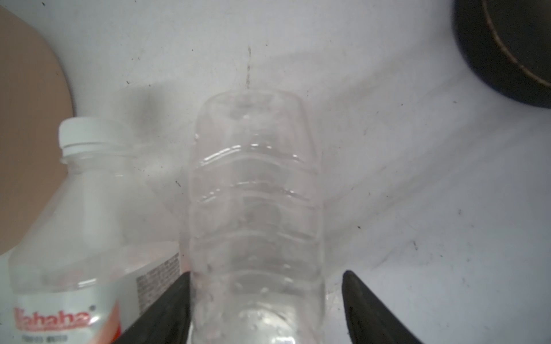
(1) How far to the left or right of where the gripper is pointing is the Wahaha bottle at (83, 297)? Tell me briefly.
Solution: For the Wahaha bottle at (83, 297): 0.069 meters left.
